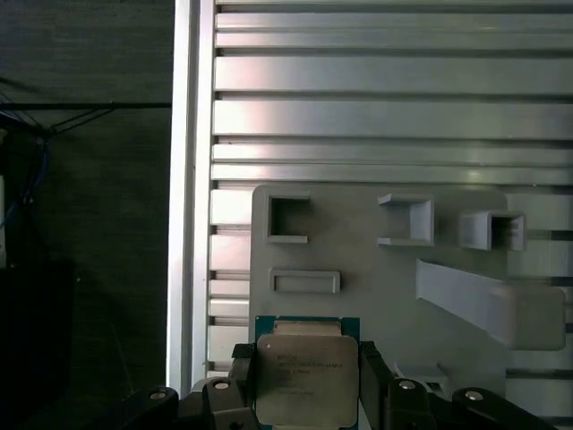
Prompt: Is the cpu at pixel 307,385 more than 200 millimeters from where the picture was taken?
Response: no

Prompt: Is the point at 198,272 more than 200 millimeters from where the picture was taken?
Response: yes

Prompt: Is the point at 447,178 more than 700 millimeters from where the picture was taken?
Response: no

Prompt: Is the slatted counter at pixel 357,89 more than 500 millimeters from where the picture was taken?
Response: no

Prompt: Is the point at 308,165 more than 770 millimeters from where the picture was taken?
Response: no

